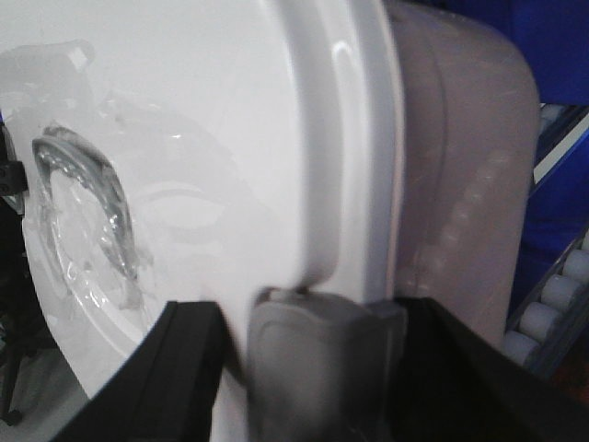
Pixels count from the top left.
Query: Does point (147, 215) lie beyond 0.22 m of the camera?
Result: no
Query: How much is the distance from point (147, 215) to point (352, 210), in meters? Number only.
Result: 0.065
Query: depth from camera for point (309, 248)
Give it in meters. Number only.
Result: 0.092
Query: What's the z-distance of point (352, 210) from the camera, in meters? Number only.
Result: 0.090
Query: Any idea how far point (151, 331) is from point (547, 285), in meters? Number only.
Result: 0.373
Query: i need the depth for point (458, 282)
Give it in meters. Number only.
Result: 0.127
Query: how far away is point (547, 285) from the camera in this shot
Give it in meters. Number only.
Result: 0.379
Query: Estimate the camera's range to point (143, 98). Give it in meters. Number only.
Result: 0.109
